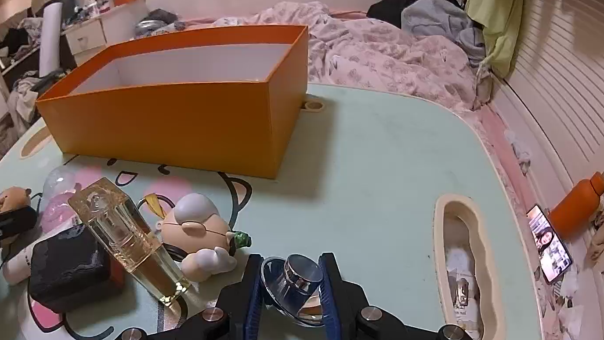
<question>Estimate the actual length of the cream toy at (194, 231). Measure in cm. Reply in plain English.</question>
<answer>4.0 centimeters.</answer>
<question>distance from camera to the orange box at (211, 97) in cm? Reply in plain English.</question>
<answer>13.3 centimeters or so.</answer>
